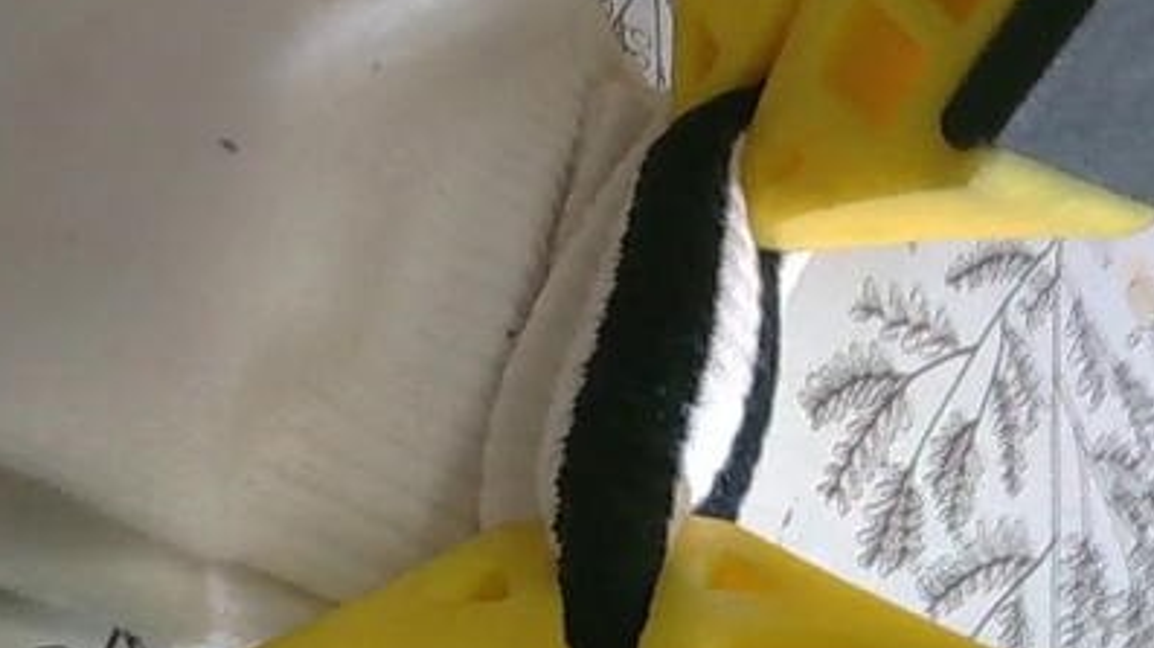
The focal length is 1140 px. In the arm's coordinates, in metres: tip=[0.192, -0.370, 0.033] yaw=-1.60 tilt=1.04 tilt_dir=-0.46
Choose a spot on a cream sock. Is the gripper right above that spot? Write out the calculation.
Cream sock: pixel (82, 53)
Spot straight below the gripper: (604, 587)
Error right in the image ≈ -0.044 m
Error up in the image ≈ 0.045 m
Image right, in the arm's axes = (cos(yaw), sin(yaw)) = (cos(-1.60), sin(-1.60)) = (-0.029, -1.000)
Image up, in the arm's axes = (-sin(yaw), cos(yaw)) = (1.000, -0.029)
Move = error right * image right + error up * image up = -0.044 * (-0.029, -1.000) + 0.045 * (1.000, -0.029) = (0.046, 0.043) m
Goal = tip + move = (0.192, -0.370) + (0.046, 0.043) = (0.238, -0.327) m
Distance to move = sqrt(0.046^2 + 0.043^2) = 0.063 m
Lined up (within 0.02 m)? 0.063 >= 0.02, so no
